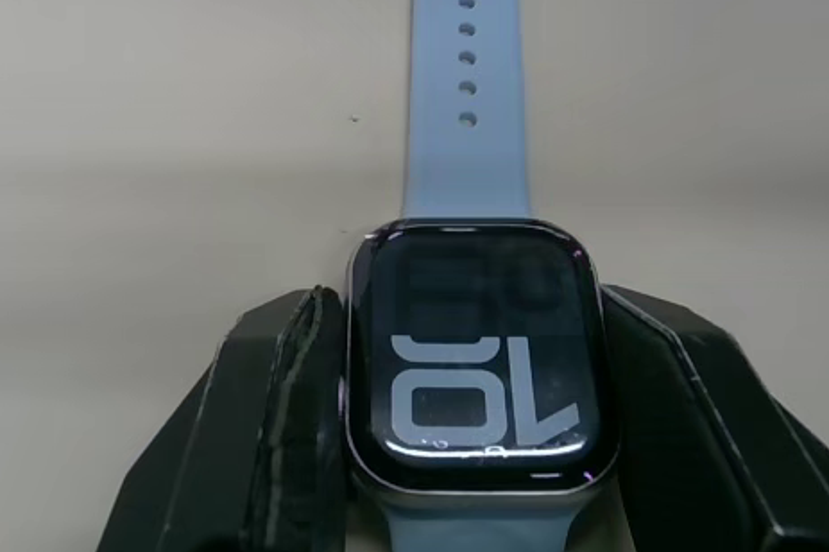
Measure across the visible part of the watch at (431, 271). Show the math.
Actual size ≈ 3.3 cm
Endpoints: (347, 284), (585, 250)
Size in pixels = √((585 - 347)² + (284 - 250)²) = 240 px
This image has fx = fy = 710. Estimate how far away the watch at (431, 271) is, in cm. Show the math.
Depth = focal length × actual size / size in pixels = 710 × 3.3 / 240 = 9.8 cm
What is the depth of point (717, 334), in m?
0.075
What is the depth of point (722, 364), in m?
0.070
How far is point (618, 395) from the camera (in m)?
0.086
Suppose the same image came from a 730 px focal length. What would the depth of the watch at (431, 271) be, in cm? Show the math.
Depth = focal length × actual size / size in pixels = 730 × 3.3 / 240 = 10.0 cm
